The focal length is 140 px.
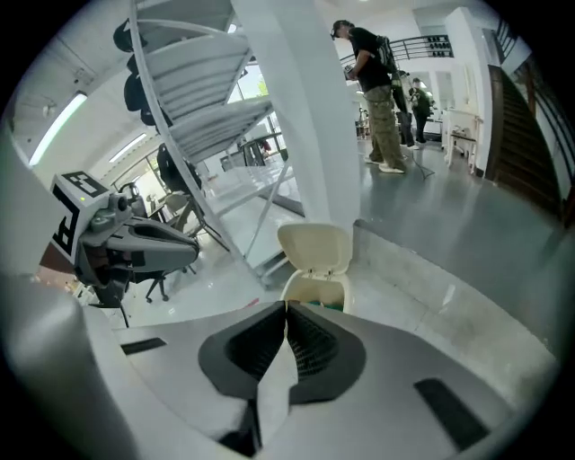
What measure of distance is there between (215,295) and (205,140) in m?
1.216

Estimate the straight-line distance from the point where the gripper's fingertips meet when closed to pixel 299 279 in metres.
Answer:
0.375

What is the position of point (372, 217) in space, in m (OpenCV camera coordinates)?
(0.470, -0.083, 0.693)

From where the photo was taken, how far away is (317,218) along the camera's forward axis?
2.404ft

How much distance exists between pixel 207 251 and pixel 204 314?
33.52 inches

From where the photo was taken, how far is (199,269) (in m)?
1.347

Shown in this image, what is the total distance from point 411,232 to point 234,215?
1.636 m

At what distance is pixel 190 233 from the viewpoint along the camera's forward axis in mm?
1091

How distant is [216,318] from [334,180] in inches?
23.33

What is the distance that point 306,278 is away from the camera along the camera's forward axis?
454mm

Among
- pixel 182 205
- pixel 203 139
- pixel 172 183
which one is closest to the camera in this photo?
pixel 172 183

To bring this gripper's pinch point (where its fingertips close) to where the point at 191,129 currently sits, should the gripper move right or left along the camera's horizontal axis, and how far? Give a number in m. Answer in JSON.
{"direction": "left", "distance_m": 0.430}

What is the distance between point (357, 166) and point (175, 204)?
2.384 m

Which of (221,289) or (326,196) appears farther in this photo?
(221,289)

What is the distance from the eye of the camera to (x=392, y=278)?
0.615 m

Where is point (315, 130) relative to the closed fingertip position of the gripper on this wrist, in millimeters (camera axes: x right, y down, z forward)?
(99, -402, 291)

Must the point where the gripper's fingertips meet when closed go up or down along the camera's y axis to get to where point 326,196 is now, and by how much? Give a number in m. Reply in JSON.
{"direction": "up", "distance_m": 0.208}

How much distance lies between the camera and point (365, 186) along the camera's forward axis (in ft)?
3.270

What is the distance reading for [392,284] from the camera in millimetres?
623

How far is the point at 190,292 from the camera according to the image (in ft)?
3.668

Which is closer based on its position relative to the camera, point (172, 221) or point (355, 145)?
point (355, 145)

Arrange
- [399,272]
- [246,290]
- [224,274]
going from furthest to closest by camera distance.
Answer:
[224,274], [246,290], [399,272]

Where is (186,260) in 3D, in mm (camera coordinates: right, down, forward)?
(-134, 37, 152)

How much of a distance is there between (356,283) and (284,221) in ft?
2.325

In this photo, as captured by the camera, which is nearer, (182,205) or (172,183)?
(172,183)

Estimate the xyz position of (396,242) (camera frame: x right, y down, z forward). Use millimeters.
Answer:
(491, 44, 524)

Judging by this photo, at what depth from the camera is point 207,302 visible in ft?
3.228
